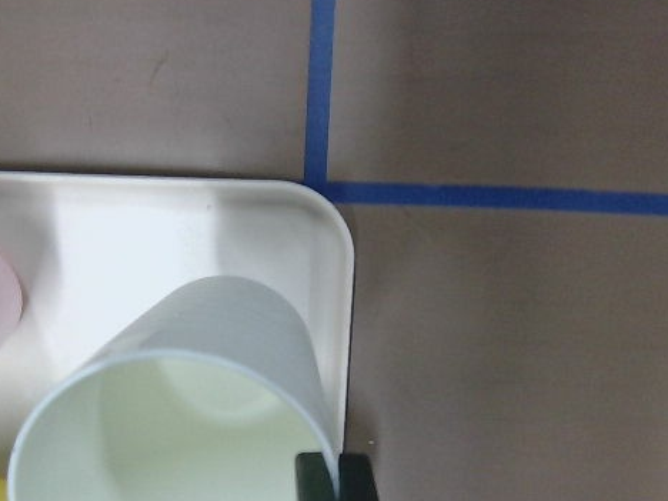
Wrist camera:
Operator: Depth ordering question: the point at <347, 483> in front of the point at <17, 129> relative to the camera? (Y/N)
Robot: Y.
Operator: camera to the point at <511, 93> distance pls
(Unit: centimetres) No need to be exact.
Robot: Around 29 centimetres.
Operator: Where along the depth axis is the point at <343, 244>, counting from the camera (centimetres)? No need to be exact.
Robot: Around 29 centimetres.
